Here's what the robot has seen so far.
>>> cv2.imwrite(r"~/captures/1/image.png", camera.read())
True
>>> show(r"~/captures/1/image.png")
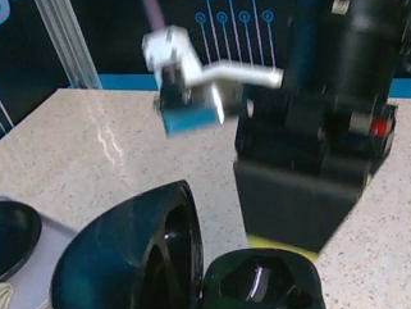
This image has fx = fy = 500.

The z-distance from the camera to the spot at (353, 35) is 22.5cm.
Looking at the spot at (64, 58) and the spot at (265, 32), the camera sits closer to the spot at (265, 32).
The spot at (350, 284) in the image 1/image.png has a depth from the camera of 42.9cm.
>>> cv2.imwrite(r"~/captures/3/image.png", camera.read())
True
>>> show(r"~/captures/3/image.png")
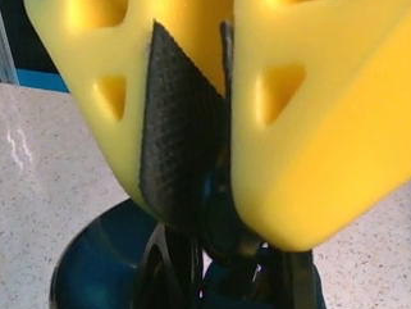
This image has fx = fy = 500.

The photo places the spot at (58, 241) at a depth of 50.1cm.
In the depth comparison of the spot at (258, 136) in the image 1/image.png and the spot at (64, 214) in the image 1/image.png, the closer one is the spot at (258, 136) in the image 1/image.png.
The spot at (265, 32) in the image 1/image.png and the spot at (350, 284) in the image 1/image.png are 44.6cm apart.
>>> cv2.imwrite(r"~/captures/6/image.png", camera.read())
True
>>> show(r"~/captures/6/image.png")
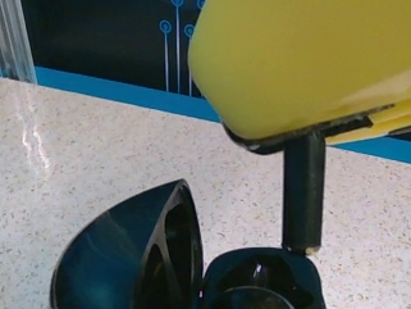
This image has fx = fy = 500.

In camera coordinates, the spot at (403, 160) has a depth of 60.8cm.
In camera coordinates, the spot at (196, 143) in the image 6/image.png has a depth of 62.0cm.
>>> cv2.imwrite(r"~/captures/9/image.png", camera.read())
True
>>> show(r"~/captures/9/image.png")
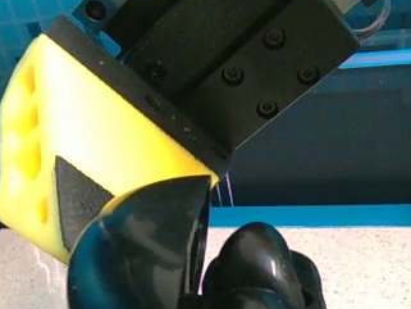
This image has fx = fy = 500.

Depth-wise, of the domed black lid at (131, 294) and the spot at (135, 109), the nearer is the domed black lid at (131, 294).
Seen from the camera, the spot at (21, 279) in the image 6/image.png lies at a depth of 43.6cm.
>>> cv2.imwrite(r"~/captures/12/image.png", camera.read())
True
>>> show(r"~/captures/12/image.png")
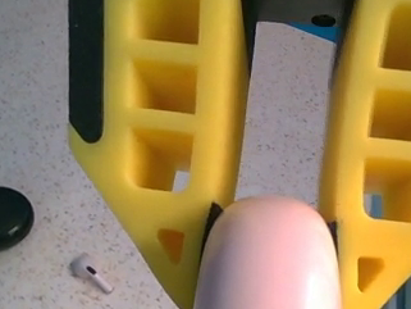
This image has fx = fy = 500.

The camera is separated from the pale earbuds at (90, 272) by 34.5cm.
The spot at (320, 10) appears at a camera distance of 12.8cm.
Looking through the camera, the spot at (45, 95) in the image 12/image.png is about 47.2cm away.
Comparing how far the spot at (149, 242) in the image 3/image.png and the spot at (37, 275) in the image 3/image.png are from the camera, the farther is the spot at (37, 275) in the image 3/image.png.
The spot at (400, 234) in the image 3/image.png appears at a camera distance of 49.0cm.
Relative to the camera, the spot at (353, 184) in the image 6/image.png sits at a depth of 54.9cm.
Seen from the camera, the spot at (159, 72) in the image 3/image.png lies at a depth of 6.1cm.
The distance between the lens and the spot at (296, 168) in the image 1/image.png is 22.5cm.
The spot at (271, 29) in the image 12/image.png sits 63.0cm from the camera.
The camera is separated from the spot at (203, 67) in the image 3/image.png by 6.8cm.
